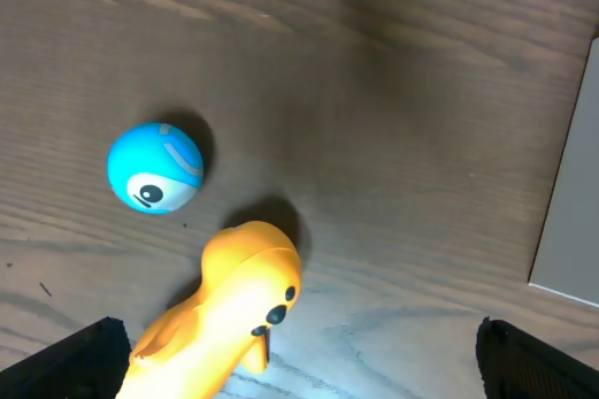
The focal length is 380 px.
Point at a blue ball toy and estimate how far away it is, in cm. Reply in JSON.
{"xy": [155, 161], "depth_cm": 22.0}
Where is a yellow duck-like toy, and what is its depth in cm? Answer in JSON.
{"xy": [205, 338], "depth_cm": 21.0}
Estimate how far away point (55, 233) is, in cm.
27.8
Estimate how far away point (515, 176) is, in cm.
27.3
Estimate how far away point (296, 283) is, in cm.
22.1
